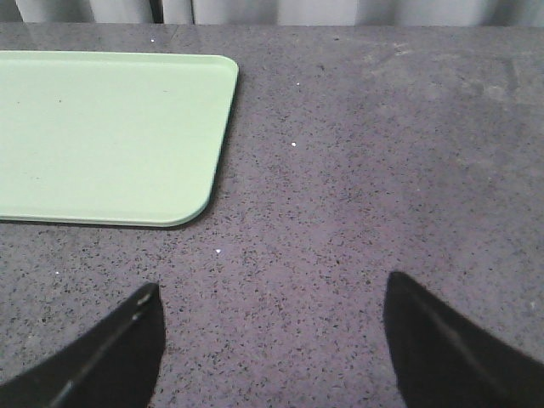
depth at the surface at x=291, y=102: 46.7 cm
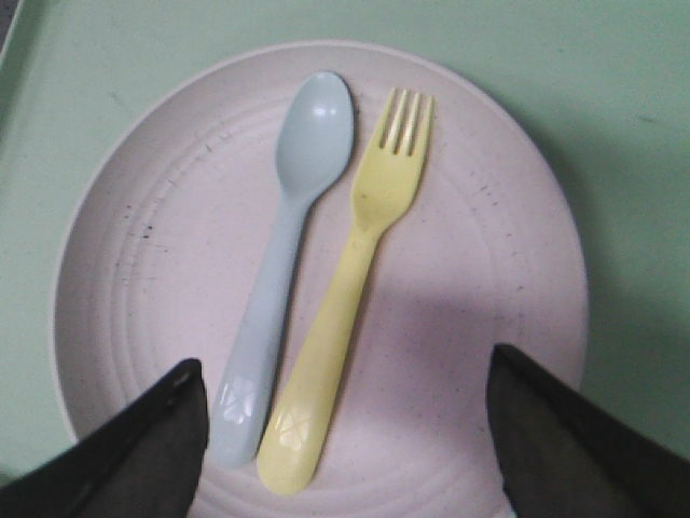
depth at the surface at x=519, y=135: 18.9 cm
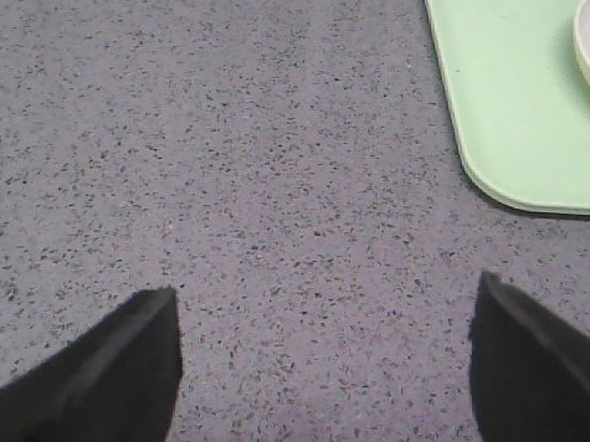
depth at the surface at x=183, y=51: 37.3 cm
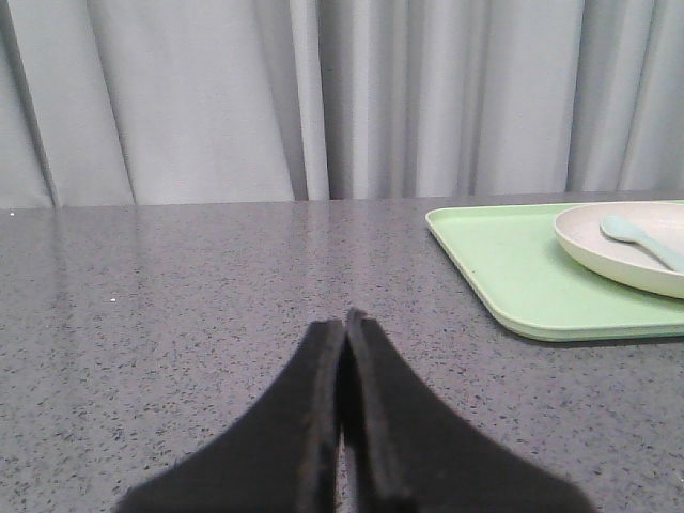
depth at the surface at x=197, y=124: 62.8 cm
